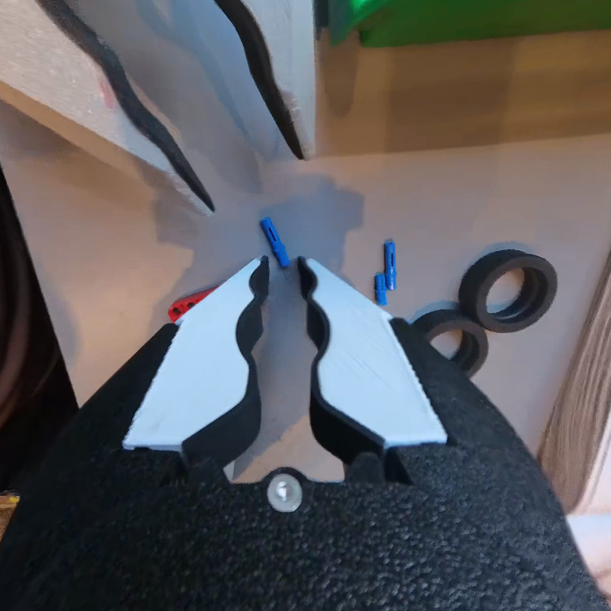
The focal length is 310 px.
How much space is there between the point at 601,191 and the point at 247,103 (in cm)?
17.7

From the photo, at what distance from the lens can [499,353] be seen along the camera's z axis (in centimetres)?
19.4

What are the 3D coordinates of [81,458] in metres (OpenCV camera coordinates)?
(-0.043, 0.029, 0.059)

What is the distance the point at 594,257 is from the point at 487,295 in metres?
0.070

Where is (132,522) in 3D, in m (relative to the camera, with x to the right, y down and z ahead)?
(-0.027, 0.033, 0.048)

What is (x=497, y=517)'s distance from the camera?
2.22 inches

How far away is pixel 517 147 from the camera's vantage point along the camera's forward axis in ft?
0.487

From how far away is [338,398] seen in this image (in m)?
0.074

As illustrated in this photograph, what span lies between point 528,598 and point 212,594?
0.041 meters

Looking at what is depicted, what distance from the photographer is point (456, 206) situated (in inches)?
6.12

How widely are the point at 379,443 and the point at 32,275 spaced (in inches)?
10.10

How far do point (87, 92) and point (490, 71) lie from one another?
0.155 m

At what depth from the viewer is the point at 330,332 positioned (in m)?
0.093

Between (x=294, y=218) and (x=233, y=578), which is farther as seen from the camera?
(x=294, y=218)

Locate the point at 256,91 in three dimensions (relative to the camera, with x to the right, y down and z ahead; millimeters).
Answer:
(-21, -89, 125)

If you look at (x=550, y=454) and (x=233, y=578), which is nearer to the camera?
(x=233, y=578)

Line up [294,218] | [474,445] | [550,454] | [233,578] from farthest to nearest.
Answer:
1. [550,454]
2. [294,218]
3. [474,445]
4. [233,578]

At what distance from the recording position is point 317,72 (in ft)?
0.410

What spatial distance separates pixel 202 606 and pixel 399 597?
0.084 feet

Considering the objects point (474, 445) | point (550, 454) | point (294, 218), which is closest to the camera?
point (474, 445)

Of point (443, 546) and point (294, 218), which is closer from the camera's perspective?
point (443, 546)

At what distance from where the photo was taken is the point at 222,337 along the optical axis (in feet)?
0.290

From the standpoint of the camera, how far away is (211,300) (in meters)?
0.103
